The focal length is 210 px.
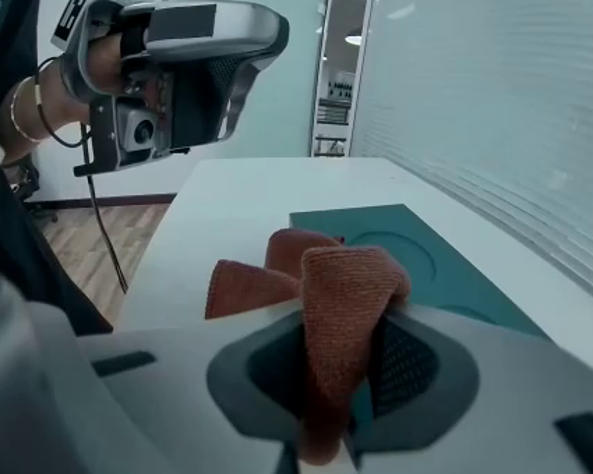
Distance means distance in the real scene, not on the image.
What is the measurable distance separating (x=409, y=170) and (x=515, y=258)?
45.9 cm

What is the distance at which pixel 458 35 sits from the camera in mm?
276

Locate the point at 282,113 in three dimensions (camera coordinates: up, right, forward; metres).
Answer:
(1.112, -0.169, 1.738)

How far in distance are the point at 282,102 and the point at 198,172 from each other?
5.106 ft

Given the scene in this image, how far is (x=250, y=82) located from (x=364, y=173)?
0.47m

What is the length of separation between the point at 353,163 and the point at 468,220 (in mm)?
389

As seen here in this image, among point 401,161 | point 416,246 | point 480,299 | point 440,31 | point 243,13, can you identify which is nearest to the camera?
point 243,13

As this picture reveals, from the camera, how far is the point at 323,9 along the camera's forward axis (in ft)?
3.92

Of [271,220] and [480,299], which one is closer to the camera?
[480,299]

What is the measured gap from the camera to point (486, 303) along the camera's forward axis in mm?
121

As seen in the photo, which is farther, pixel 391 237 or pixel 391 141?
pixel 391 141

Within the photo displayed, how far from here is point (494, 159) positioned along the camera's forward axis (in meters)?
0.31

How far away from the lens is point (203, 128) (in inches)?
5.89

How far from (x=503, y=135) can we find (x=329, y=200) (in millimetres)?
407

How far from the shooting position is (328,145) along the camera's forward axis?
8.078 feet

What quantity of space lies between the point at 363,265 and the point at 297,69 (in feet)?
6.78

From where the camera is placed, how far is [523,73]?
174mm

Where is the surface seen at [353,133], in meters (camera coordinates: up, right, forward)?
(0.526, 0.278, 0.952)

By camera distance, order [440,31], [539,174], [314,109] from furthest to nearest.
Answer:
1. [314,109]
2. [440,31]
3. [539,174]

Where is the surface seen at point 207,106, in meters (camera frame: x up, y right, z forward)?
(0.094, -0.073, 0.140)

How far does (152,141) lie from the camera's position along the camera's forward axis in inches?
6.04

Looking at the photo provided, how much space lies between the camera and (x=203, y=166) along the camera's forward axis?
561mm

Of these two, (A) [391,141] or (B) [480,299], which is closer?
(B) [480,299]
